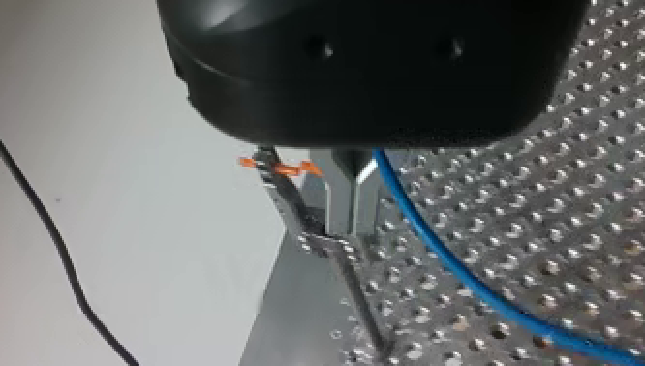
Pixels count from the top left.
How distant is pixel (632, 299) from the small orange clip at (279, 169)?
About 21.0 cm.
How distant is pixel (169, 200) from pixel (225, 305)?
About 29.8 cm.
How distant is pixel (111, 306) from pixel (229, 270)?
About 24.7 cm.
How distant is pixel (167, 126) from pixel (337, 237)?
About 126.1 cm.
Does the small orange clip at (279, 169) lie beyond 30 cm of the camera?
Nope.
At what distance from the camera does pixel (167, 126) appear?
About 140.8 cm.
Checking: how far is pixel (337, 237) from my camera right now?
About 21.5 cm.
